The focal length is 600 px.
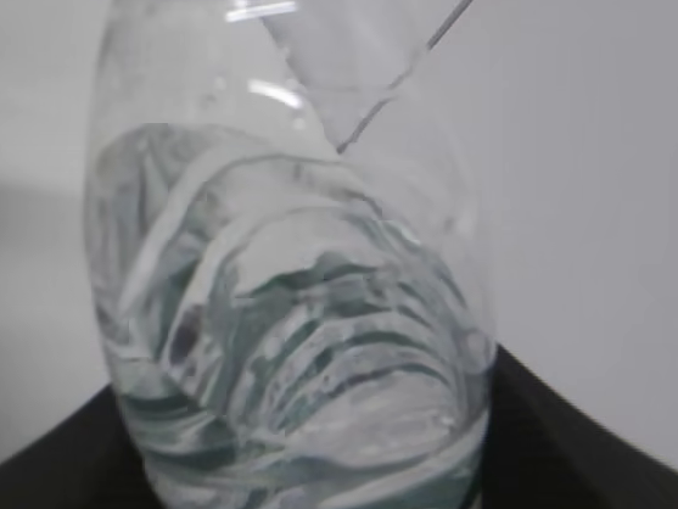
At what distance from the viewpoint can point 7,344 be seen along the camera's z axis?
0.233m

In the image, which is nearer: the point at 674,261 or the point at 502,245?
the point at 674,261

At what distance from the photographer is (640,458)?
7.6 cm

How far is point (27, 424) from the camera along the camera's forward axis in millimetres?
218

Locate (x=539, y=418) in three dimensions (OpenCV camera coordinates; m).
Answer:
(0.028, 0.023, 0.085)

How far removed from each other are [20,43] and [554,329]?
0.355m

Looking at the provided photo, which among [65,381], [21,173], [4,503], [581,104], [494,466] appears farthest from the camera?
[581,104]

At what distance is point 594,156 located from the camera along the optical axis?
1.089 feet

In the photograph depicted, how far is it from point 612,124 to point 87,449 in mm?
321

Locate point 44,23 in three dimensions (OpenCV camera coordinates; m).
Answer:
(-0.189, -0.148, 0.378)

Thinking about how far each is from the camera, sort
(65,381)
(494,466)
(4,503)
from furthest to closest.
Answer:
(65,381)
(494,466)
(4,503)

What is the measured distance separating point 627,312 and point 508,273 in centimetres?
7.1

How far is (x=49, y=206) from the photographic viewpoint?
0.288m

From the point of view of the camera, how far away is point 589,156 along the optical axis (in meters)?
0.334

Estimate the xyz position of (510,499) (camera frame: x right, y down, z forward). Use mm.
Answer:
(26, 37, 92)

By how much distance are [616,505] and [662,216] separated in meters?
0.281

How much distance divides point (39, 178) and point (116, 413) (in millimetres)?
245

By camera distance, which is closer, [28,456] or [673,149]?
[28,456]

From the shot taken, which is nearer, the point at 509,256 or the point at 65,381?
the point at 65,381

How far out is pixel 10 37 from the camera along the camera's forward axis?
34.9 centimetres

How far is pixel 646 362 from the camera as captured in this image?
310 millimetres

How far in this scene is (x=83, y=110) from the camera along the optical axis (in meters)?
0.348
